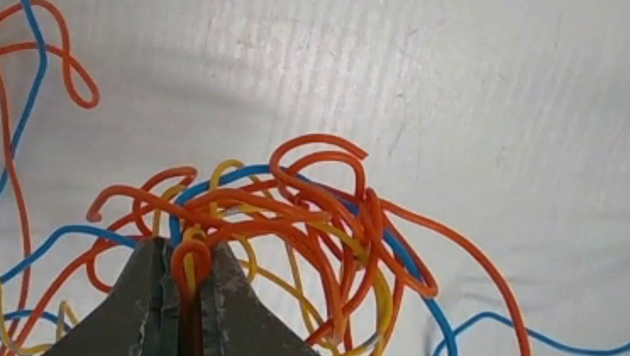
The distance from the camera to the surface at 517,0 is 23.8 centimeters.
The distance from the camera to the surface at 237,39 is 21.9 centimeters.
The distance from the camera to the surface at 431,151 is 24.4 centimeters.
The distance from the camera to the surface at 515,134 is 25.0 centimeters.
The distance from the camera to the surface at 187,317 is 10.4 centimeters.
